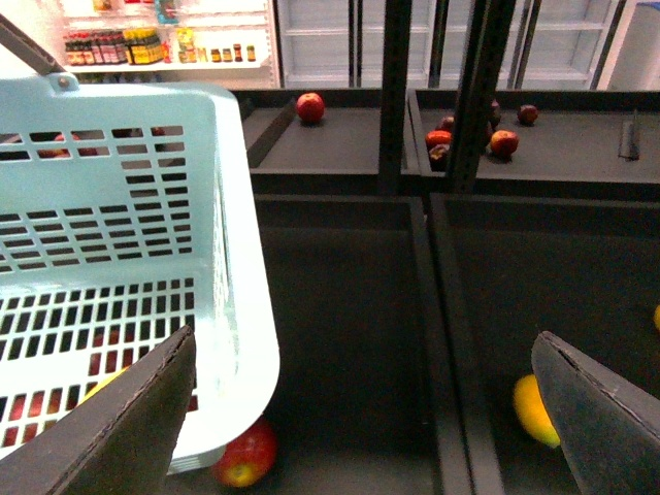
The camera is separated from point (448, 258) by 67.6 centimeters.
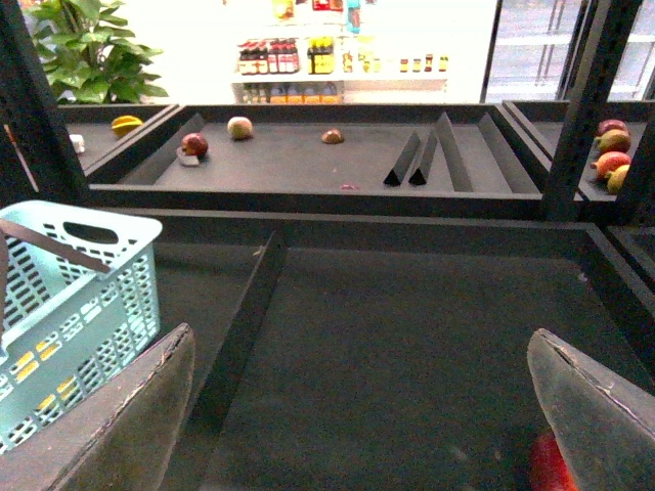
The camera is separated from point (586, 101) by 67.0 centimeters.
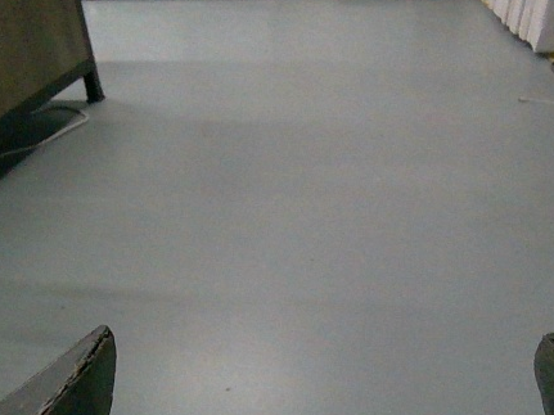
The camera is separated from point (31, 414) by 7.2 centimeters.
